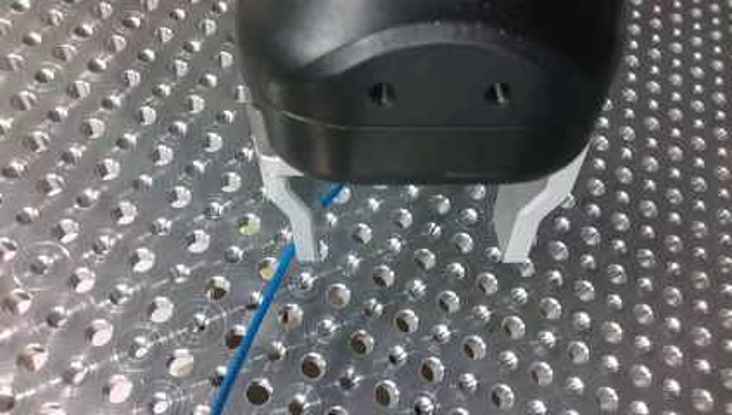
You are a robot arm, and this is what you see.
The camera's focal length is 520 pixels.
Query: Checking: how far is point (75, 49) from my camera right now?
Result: Measured from the camera, point (75, 49) is 22.1 cm away.
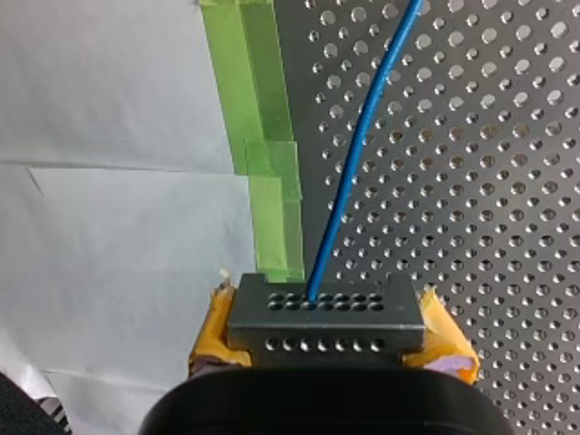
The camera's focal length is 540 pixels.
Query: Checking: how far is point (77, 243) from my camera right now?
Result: Measured from the camera, point (77, 243) is 50.2 cm away.
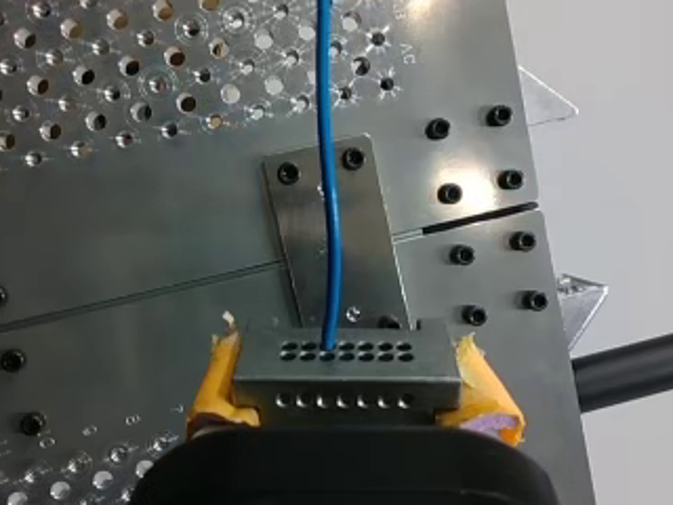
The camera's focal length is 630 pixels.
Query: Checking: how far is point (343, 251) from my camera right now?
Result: Measured from the camera, point (343, 251) is 29.2 cm away.
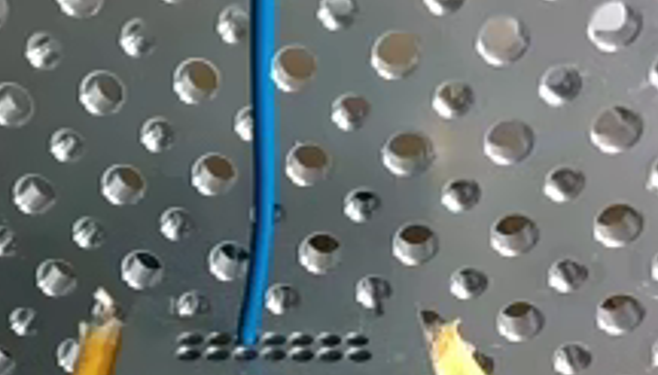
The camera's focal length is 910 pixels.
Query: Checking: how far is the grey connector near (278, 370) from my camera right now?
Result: Measured from the camera, the grey connector near (278, 370) is 11.5 cm away.
